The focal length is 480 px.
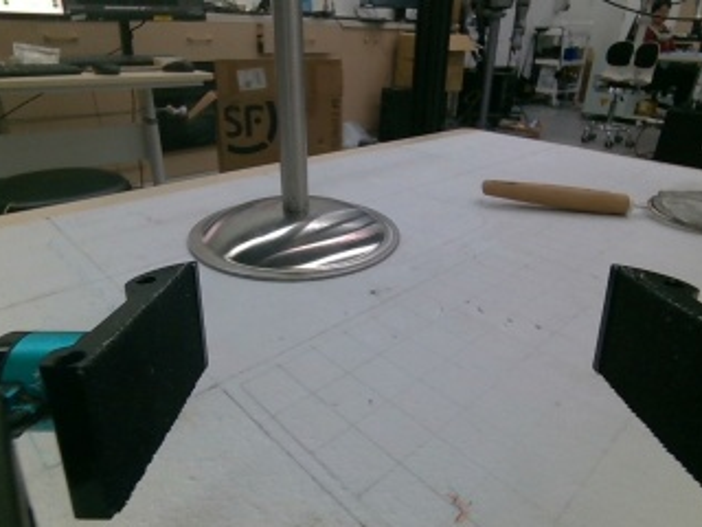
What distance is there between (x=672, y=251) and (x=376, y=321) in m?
0.24

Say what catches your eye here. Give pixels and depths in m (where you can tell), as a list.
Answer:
- strainer (613, 203): 0.392 m
- cardboard box (266, 104)

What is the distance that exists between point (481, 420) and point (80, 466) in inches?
6.06

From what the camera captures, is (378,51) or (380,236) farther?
(378,51)

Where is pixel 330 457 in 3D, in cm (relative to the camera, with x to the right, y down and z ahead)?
(-0.7, 6.9, 16.8)

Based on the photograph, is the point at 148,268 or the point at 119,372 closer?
the point at 119,372

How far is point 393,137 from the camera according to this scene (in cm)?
327.2

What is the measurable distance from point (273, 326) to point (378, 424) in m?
0.08

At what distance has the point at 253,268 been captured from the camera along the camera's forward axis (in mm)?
288

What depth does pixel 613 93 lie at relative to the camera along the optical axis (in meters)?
3.64

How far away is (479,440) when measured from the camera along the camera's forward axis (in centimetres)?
17.6

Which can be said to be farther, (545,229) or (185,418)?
(545,229)

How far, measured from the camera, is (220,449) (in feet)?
0.56

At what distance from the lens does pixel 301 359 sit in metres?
0.22

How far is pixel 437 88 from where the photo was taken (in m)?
1.47

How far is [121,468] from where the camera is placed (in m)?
0.07

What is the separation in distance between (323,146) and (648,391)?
2.03m

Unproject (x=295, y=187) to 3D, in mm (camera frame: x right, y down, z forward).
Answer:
(-38, -52, 327)
